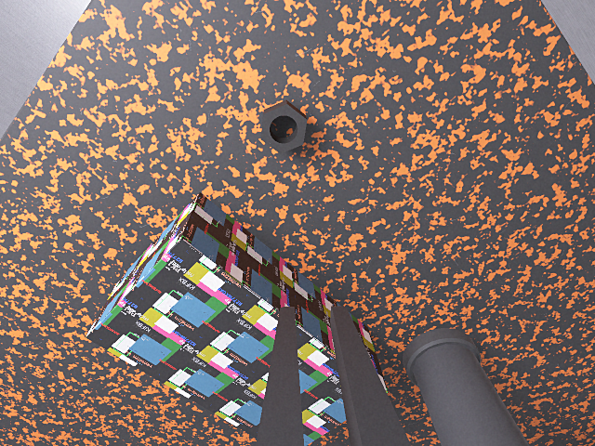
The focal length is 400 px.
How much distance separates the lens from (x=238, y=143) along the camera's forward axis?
372mm

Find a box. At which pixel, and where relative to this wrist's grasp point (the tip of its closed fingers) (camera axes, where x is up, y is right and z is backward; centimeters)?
(223,321), offset (-6.0, -7.1, -22.6)

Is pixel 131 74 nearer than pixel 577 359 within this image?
Yes

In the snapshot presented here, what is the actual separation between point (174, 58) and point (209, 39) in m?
0.035

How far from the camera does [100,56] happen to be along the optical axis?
32.9cm

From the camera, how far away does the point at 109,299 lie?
0.389 meters

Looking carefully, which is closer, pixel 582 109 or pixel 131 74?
pixel 131 74

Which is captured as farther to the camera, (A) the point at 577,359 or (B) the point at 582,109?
(A) the point at 577,359

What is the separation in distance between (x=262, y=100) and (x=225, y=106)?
0.112 ft

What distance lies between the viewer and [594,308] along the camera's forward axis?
0.491 metres

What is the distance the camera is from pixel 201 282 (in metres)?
0.328

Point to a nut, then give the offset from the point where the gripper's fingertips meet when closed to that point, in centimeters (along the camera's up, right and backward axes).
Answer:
(287, 140), offset (10.3, -1.4, -23.8)

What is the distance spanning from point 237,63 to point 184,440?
1.715 feet

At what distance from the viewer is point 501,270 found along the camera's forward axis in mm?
458

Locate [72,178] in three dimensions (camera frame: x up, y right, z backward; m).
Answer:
(0.044, -0.223, -0.377)

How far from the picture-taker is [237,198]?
39.8 centimetres

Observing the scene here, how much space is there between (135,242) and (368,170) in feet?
0.836

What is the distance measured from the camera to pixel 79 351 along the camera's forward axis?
0.480 m

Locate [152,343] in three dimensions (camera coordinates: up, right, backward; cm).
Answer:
(-11.0, -13.4, -35.5)
